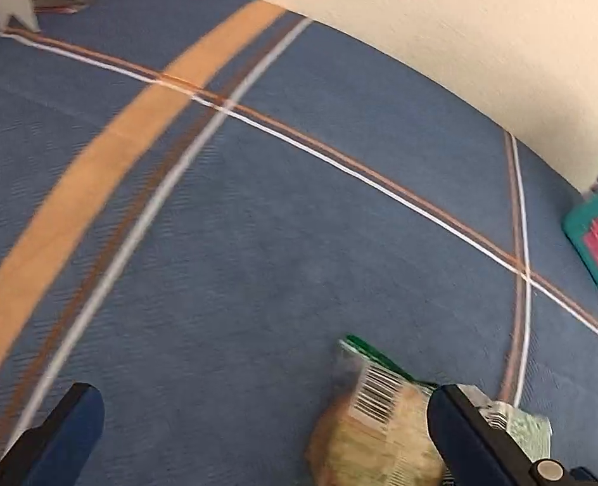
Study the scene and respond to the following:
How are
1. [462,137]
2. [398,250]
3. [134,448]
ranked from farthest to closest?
[462,137], [398,250], [134,448]

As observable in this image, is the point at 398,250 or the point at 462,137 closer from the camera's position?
the point at 398,250

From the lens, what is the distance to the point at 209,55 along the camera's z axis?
21.6 cm

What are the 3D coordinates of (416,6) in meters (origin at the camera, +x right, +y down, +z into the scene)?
(0.094, -0.185, 0.253)

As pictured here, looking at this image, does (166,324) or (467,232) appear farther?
(467,232)

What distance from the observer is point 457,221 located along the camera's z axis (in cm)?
21.1

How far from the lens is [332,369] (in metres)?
0.146

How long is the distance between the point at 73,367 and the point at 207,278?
62 millimetres

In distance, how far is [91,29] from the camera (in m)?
0.203

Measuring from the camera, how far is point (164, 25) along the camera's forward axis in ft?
0.728

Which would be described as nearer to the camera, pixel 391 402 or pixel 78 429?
pixel 78 429

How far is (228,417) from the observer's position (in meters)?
0.125

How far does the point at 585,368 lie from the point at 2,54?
42.8 centimetres

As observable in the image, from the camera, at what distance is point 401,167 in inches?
8.52

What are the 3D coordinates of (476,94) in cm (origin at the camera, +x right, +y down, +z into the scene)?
(15.3, -12.9, 29.3)

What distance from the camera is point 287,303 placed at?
15.3cm

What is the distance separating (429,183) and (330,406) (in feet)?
0.463

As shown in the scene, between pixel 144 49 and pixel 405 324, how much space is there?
0.213 m

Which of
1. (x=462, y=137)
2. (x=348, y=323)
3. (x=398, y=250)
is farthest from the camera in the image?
(x=462, y=137)

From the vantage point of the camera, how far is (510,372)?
0.573 feet

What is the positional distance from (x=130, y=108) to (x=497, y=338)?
0.222 metres

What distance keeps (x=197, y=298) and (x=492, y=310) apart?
15.1 centimetres

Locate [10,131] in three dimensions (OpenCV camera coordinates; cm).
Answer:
(-14.1, -6.0, 14.9)
